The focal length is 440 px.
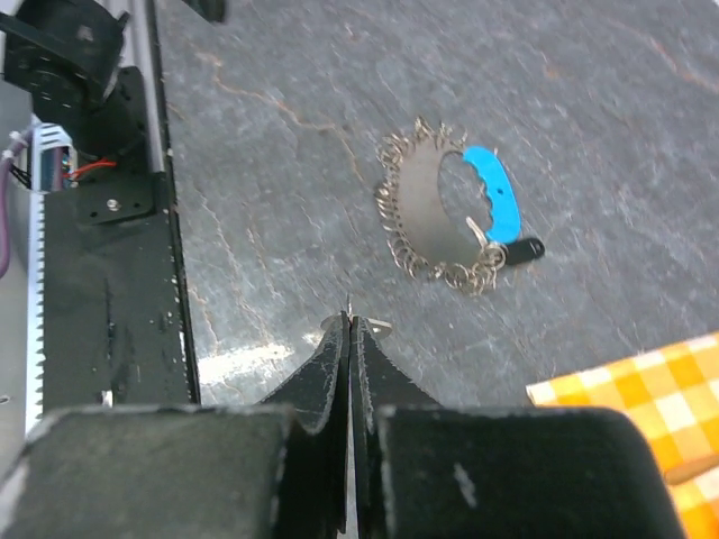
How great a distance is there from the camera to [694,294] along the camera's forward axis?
397 mm

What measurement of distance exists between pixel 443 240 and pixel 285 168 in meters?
0.174

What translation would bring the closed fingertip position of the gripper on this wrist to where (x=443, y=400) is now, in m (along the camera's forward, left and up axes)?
(0.207, -0.072, -0.085)

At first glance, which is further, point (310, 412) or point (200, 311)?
point (200, 311)

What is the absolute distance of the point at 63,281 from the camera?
0.389 meters

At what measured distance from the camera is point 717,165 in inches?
18.00

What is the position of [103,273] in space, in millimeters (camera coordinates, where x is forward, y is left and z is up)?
(393, 229, -2)

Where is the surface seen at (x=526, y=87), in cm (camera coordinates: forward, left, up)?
(49.7, -19.3, 21.0)

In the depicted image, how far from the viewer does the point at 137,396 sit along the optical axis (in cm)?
35.1

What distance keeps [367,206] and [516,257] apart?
0.148m

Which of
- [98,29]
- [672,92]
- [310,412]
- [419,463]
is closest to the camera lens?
[419,463]

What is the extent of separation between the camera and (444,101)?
1.597ft

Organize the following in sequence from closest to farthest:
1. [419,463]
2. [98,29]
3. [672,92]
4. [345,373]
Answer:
1. [419,463]
2. [345,373]
3. [98,29]
4. [672,92]

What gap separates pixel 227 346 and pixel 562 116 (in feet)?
1.392

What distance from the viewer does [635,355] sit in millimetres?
373

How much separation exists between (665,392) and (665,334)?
5.4cm

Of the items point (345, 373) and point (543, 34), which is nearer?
point (345, 373)

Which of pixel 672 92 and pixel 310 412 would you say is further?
pixel 672 92

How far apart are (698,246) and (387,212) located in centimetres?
30.1

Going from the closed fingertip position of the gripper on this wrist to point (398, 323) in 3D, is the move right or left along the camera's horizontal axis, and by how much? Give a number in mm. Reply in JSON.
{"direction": "right", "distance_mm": 37}

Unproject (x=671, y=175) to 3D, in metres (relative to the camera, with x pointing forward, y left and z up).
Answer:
(0.451, -0.326, 0.099)

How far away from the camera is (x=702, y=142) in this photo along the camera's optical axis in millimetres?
469

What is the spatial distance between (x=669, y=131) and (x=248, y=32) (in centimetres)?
49.5

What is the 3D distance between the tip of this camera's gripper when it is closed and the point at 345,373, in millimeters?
48

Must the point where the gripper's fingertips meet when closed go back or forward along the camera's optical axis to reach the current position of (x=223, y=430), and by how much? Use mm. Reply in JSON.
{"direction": "back", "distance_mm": 116}

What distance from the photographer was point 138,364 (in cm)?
36.2

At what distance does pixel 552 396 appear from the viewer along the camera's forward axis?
0.348 meters
